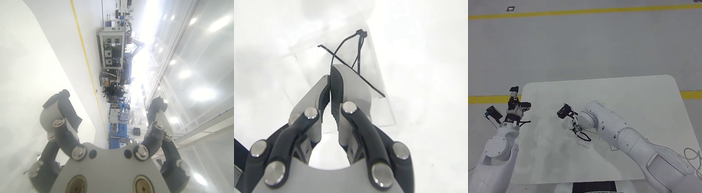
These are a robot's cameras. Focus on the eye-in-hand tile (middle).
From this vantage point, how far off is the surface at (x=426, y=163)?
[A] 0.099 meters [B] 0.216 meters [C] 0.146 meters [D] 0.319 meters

B

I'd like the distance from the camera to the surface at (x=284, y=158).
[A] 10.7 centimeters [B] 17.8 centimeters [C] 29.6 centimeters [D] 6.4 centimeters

D

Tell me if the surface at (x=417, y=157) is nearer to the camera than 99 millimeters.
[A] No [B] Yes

A

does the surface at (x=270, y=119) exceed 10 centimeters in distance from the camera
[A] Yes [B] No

A

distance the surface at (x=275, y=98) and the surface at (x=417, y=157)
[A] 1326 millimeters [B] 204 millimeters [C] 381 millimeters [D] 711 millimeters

B

